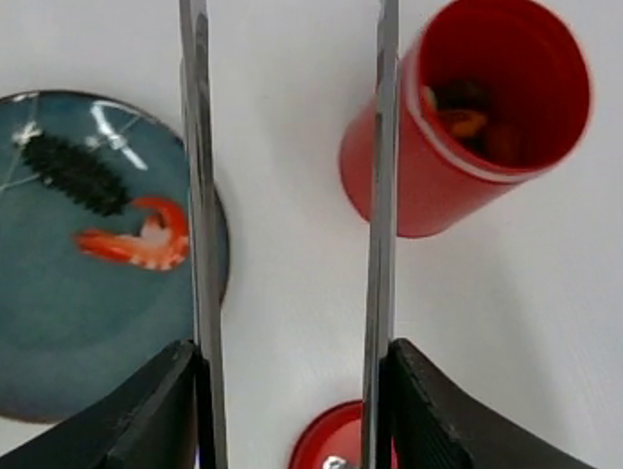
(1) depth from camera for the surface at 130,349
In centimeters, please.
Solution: 43.6 cm or so.
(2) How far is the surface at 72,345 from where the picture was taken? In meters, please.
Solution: Roughly 0.433 m.
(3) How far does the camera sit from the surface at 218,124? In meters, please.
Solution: About 0.501 m.
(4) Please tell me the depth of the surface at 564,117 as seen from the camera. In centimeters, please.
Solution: Its depth is about 40.9 cm.
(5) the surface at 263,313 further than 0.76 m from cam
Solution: no
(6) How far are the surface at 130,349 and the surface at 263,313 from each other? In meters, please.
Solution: Estimated: 0.093 m.
